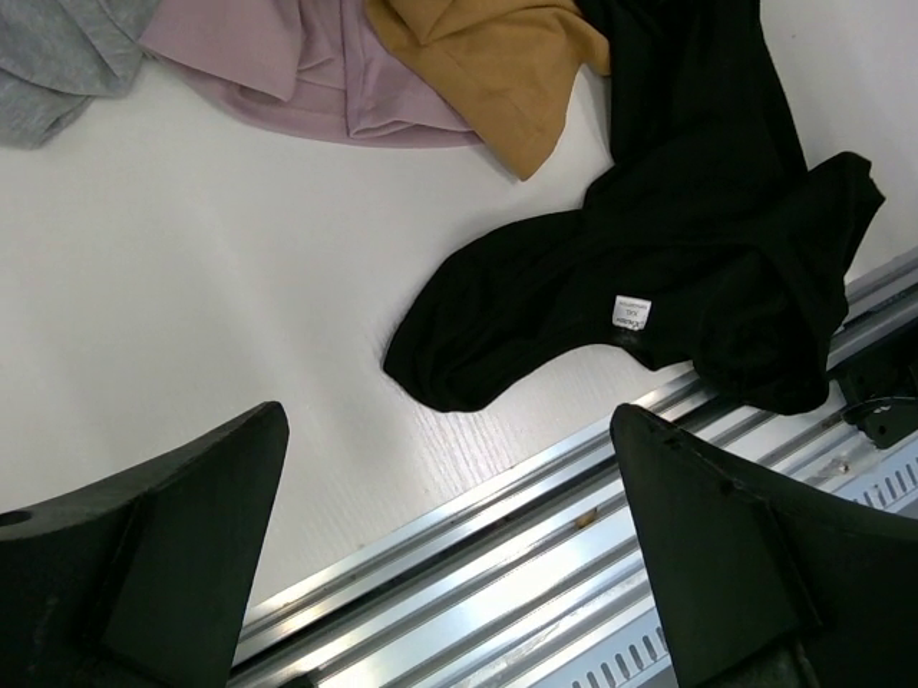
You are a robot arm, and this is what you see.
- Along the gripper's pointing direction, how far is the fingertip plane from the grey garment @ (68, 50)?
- 9.0 in
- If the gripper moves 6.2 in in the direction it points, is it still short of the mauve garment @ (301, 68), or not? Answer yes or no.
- yes
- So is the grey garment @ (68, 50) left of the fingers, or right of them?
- left
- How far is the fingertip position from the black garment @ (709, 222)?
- 10.4 in
